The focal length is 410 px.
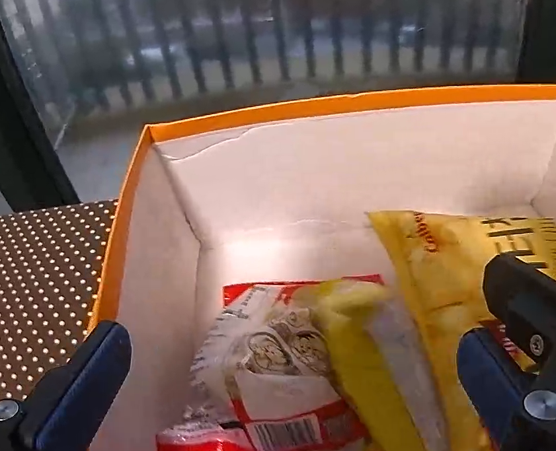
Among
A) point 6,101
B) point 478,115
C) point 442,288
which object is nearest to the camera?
point 442,288

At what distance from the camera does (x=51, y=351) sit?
268 mm

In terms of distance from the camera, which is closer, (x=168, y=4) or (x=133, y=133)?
(x=168, y=4)

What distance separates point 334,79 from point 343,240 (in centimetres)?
29.3

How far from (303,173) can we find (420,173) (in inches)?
3.28

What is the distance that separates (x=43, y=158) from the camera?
0.554 metres

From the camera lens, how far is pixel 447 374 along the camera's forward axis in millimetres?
158

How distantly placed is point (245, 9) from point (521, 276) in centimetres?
45.1

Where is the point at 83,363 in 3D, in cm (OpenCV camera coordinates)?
(-4.8, 3.4, 8.8)

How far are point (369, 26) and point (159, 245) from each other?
391mm

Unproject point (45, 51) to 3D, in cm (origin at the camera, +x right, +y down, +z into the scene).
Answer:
(-32.1, -23.4, 45.5)

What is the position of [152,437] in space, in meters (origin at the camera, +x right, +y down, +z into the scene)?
(-0.058, 0.097, 0.162)

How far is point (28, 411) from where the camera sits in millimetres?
69

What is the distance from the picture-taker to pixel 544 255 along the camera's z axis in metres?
0.163

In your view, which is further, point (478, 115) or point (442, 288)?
point (478, 115)

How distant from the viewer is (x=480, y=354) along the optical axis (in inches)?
3.30

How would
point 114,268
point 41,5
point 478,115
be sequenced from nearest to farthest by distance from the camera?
point 114,268, point 478,115, point 41,5

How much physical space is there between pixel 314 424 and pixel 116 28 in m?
0.491

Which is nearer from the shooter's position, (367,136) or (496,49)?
(367,136)

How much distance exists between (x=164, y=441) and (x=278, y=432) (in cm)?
5.7

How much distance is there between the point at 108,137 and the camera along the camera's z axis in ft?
1.857

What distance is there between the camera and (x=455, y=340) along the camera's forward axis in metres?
0.170

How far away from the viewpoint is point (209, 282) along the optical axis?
0.293 meters
